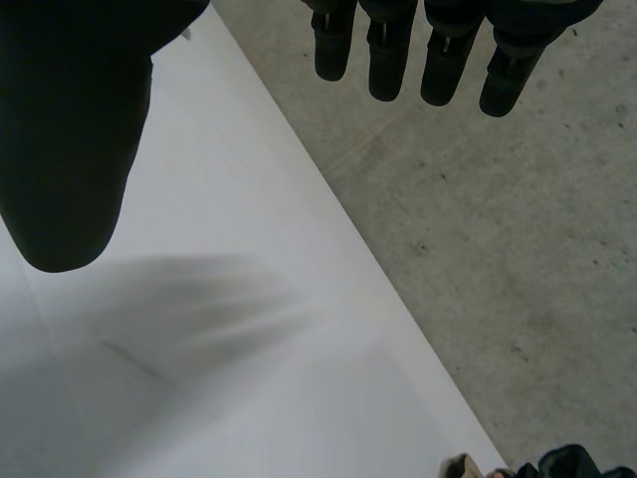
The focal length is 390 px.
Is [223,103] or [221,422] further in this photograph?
[223,103]

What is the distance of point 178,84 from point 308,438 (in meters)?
0.38

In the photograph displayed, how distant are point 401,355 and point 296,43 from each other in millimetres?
598

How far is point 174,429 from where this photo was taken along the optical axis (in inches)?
7.60

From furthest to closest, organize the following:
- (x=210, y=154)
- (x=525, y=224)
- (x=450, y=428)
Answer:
1. (x=525, y=224)
2. (x=450, y=428)
3. (x=210, y=154)

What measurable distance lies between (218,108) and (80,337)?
0.37 m

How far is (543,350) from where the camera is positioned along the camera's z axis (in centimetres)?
56.1

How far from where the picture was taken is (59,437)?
15.3 centimetres

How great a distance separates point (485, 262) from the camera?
0.60 metres

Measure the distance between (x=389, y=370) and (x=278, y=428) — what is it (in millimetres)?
218

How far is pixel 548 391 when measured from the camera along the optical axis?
0.56 m

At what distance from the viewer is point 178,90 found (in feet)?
1.41

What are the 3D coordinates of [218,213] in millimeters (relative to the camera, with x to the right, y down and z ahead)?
(-85, -19, 344)

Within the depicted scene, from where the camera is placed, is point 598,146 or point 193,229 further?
point 598,146

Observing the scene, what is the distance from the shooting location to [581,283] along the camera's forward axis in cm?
54.2

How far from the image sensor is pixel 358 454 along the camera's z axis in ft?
0.98

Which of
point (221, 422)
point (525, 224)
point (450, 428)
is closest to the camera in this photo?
point (221, 422)

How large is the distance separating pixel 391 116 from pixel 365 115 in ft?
0.15

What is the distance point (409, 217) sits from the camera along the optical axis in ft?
2.13

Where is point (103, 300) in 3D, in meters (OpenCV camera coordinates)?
(-0.111, 0.034, 0.205)

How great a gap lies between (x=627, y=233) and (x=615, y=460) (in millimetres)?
305

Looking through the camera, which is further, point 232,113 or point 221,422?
point 232,113

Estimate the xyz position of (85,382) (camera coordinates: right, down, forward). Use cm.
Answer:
(-10.2, 6.5, 17.2)
